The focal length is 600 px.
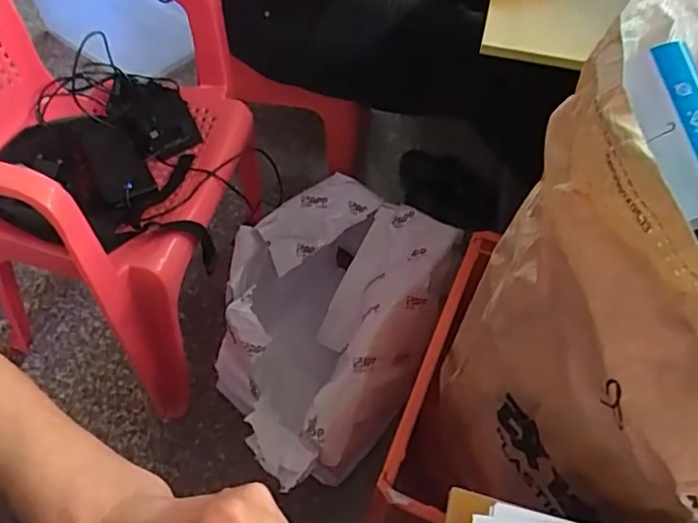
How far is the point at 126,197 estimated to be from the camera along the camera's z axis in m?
0.819

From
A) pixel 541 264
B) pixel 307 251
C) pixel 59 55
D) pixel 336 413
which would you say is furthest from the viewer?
pixel 59 55

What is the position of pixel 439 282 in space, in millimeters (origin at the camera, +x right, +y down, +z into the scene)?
(139, 32, 929)

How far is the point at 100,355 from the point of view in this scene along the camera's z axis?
104.6 centimetres

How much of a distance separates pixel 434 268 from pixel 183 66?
1.100 m

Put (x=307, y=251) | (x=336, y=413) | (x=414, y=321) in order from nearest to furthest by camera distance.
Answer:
(x=336, y=413) < (x=414, y=321) < (x=307, y=251)

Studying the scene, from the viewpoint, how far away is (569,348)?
0.411m

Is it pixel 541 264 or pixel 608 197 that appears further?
pixel 541 264

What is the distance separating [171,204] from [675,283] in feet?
2.228

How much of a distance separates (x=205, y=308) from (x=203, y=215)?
305 millimetres

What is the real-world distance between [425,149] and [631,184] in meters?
1.104

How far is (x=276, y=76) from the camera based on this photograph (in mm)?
994

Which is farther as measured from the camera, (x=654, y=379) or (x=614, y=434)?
(x=614, y=434)

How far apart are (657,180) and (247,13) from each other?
30.05 inches

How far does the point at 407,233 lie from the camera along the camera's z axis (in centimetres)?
97.5

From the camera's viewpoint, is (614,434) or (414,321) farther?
(414,321)

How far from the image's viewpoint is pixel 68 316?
1.086 metres

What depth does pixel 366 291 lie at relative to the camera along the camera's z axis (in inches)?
37.61

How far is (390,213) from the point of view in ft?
3.305

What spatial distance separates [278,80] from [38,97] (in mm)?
372

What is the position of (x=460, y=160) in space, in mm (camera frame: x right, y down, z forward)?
(256, -233, 1384)

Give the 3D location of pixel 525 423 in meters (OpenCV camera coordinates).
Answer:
(0.143, 0.132, 0.491)

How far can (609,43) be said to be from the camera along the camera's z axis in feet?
1.271
